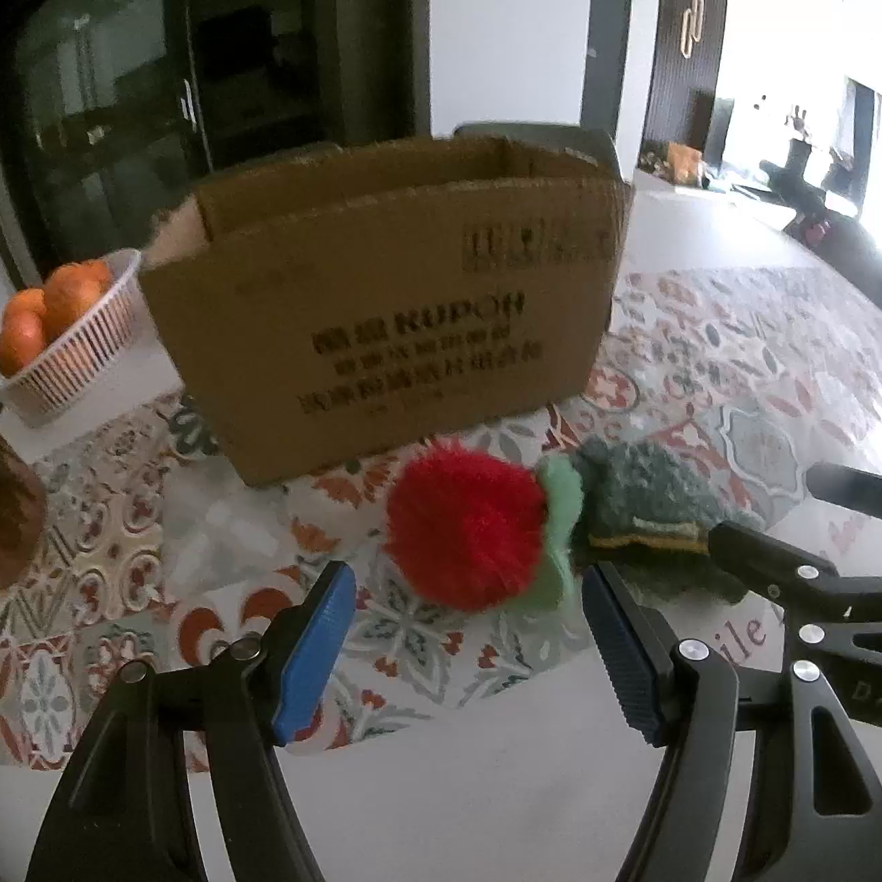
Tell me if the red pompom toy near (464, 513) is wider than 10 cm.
No
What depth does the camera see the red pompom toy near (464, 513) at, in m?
Roughly 0.161 m
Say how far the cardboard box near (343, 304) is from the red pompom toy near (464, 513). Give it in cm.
Roughly 10.2 cm
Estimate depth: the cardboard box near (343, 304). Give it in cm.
Roughly 16.5 cm
